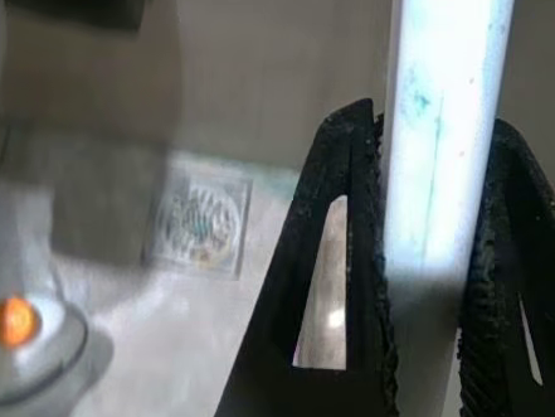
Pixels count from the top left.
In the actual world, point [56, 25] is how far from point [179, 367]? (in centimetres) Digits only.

35.3

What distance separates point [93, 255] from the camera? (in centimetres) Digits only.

84.7

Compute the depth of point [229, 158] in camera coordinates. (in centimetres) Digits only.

85.8

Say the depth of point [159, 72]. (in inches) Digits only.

27.8

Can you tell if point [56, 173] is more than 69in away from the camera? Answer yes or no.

no

